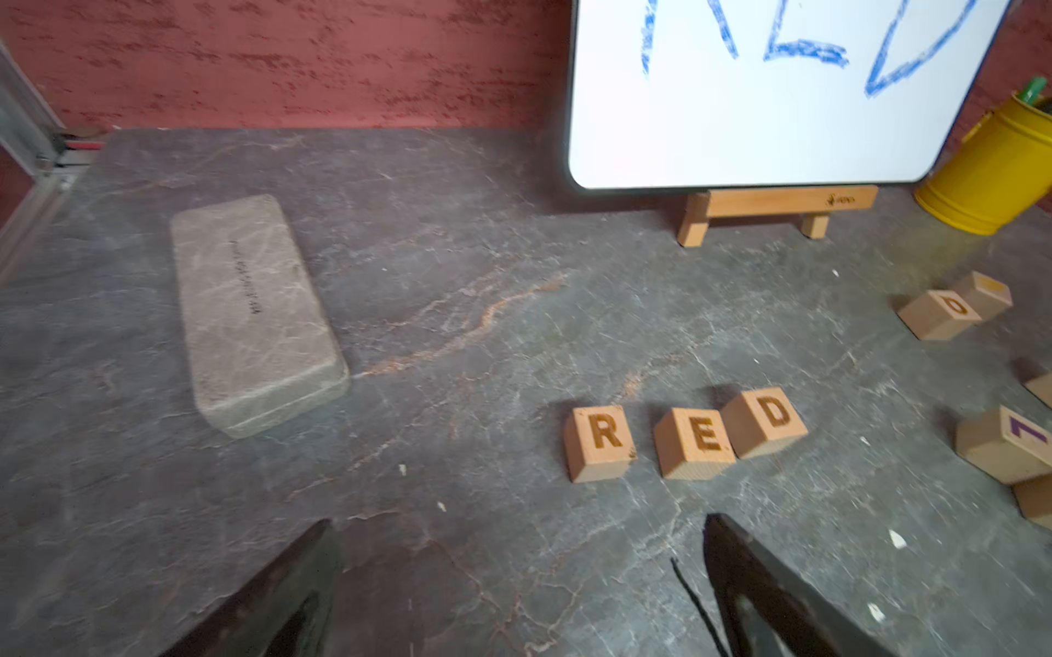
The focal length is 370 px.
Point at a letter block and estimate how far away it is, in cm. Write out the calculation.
Location: (691, 461)
Opposite edges: (695, 409), (695, 480)
Size in the image = 480 - 409 = 71 px
Physical size ≈ 3.9 cm
Distance from the camera = focal length · physical size / size in the image = 370 · 3.9 / 71 = 20.3 cm
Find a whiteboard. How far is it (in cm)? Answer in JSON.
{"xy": [739, 125], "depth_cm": 30.7}
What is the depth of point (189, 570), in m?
0.166
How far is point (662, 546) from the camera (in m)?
0.198
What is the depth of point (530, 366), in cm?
25.5
